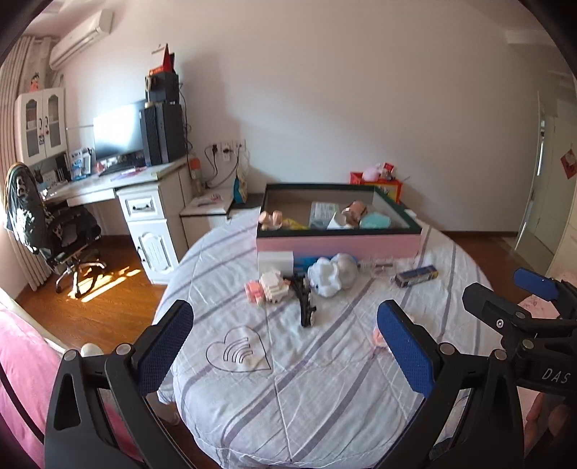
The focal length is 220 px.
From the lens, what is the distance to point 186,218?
121.8 cm

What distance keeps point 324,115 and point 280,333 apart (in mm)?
1429

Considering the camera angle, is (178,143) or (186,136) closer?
(178,143)

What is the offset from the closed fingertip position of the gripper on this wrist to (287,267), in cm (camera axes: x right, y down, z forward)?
(0.6, 0.6, 17.3)

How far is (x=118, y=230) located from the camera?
5.586ft

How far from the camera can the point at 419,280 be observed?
0.29m

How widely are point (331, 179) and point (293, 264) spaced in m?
1.31

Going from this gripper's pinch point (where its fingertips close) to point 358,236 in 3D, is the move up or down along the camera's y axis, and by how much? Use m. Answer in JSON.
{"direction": "up", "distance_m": 0.036}

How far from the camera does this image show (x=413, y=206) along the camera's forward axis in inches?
63.37

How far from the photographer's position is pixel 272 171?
4.850 feet

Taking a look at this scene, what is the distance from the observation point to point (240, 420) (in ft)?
0.47

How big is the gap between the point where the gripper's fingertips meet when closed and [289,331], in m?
0.12

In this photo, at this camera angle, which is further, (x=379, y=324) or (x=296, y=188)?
(x=296, y=188)

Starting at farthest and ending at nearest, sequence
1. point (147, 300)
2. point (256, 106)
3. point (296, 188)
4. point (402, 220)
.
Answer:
point (256, 106)
point (147, 300)
point (296, 188)
point (402, 220)

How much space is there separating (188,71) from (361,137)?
129.4 centimetres

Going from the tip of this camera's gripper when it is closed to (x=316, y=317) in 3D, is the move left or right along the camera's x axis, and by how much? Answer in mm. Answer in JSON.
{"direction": "right", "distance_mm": 39}

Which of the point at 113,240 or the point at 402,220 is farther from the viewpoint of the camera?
the point at 113,240

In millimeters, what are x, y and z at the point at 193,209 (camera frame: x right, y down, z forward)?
(-532, -166, 1243)

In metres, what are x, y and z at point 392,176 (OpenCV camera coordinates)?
(0.775, -0.430, 1.405)

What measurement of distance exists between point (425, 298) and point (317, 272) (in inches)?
6.56

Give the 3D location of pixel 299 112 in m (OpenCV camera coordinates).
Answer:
(0.109, -0.814, 1.288)

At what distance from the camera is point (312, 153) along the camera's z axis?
1421 millimetres

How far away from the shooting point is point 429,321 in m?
0.23

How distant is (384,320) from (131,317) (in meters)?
1.39

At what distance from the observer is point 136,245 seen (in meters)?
1.13

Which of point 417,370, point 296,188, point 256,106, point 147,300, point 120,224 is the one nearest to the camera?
point 417,370

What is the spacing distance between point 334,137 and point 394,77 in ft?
2.26
